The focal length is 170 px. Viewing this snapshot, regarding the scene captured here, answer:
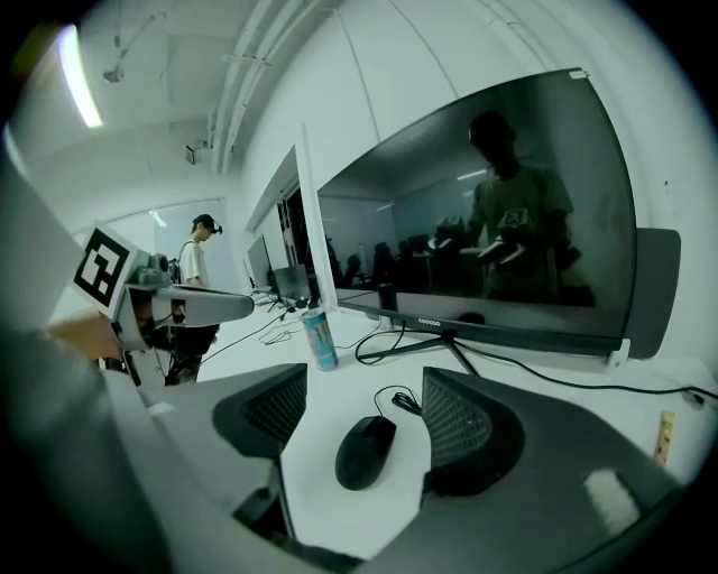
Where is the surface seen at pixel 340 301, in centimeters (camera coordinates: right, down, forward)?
(-6.4, 5.4, 51.4)

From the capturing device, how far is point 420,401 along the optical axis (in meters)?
0.242

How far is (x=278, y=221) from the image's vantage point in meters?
1.683

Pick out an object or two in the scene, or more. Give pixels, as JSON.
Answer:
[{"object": "mouse", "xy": [364, 451]}]

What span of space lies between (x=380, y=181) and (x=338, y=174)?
14.8cm

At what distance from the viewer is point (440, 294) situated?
0.269m

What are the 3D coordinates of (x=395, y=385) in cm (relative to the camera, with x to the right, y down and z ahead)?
(6.6, 19.7, 29.4)

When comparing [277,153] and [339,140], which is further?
[277,153]

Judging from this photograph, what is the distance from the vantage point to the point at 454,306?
0.834 ft

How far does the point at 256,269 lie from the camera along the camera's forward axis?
4.059 feet

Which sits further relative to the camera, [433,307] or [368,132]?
[368,132]

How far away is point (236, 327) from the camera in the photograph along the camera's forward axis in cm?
78.4

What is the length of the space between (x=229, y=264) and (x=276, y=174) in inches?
75.32

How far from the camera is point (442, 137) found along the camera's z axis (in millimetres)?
189

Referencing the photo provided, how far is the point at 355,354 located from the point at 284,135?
57.39 inches

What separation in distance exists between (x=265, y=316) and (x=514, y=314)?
107.1 cm

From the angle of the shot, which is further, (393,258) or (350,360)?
(350,360)

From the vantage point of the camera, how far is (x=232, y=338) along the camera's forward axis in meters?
0.655
